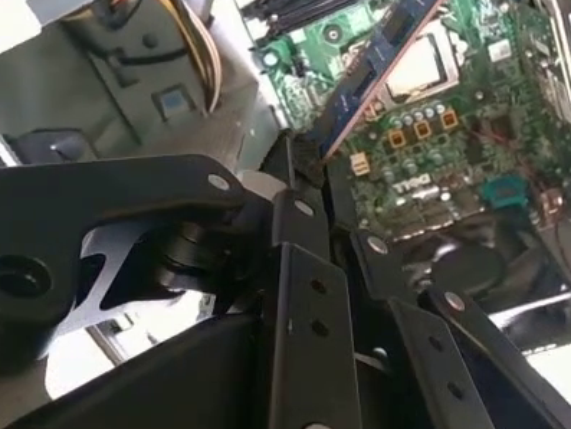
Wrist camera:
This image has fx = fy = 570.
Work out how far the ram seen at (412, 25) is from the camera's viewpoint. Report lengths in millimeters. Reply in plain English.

The range from the camera to the ram seen at (412, 25) is 147 millimeters.

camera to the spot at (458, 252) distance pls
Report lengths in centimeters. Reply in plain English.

The spot at (458, 252) is at a depth of 34.5 centimeters.

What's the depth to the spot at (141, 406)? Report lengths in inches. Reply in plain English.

From where the picture was taken, the spot at (141, 406) is about 2.6 inches away.

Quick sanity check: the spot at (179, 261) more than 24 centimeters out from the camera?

No.

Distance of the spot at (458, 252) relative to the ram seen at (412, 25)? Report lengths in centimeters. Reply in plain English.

The straight-line distance between the ram seen at (412, 25) and the spot at (458, 252) is 22.3 centimeters.

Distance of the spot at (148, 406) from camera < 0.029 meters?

No.

